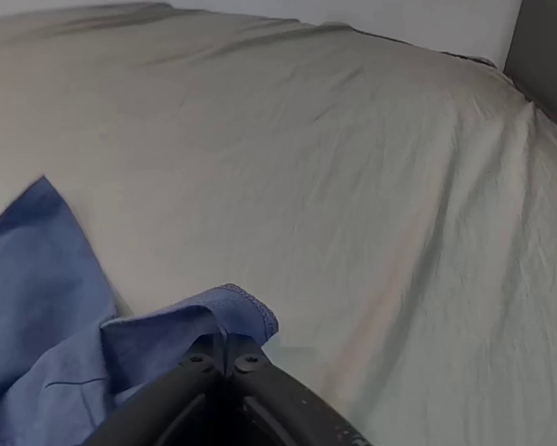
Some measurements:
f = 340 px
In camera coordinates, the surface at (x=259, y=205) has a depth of 27.6cm.
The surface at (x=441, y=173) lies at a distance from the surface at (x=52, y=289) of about 37.7cm.
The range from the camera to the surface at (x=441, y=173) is 34.9cm.
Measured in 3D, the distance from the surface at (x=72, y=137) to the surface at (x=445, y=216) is 38.8cm.
